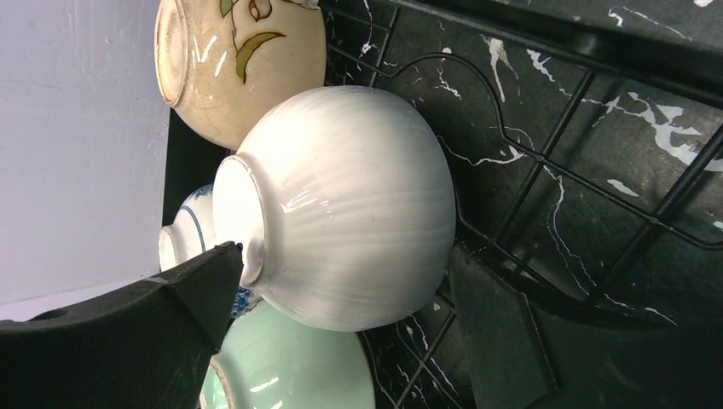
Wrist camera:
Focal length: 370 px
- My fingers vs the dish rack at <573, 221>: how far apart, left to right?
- right: 88 mm
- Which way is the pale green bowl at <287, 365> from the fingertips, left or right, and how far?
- left: 30 mm
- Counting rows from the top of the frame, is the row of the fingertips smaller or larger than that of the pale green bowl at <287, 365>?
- smaller
